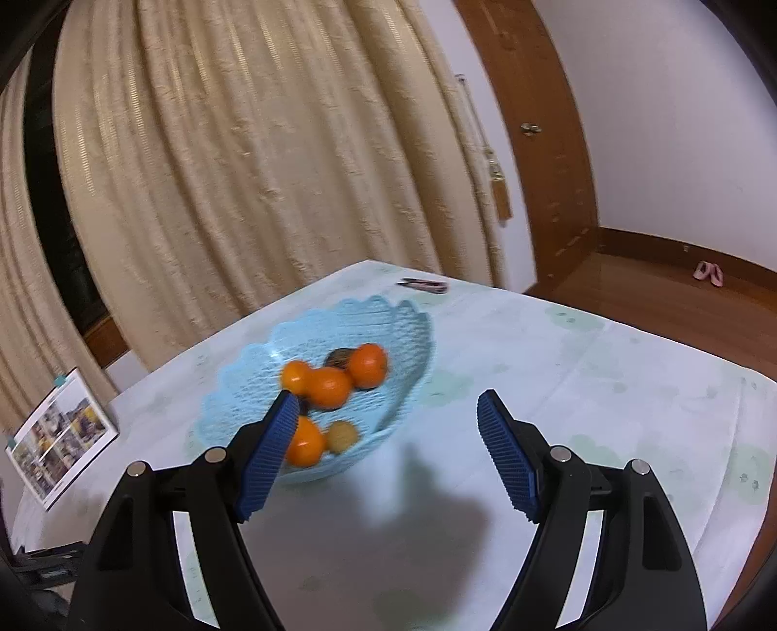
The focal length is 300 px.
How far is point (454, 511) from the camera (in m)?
0.142
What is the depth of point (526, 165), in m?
1.232
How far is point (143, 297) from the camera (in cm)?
58.1
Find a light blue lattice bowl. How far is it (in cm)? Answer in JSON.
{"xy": [246, 390], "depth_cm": 27.3}
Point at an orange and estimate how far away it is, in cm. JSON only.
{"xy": [368, 362], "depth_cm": 24.8}
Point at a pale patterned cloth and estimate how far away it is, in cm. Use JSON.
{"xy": [244, 150], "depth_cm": 58.1}
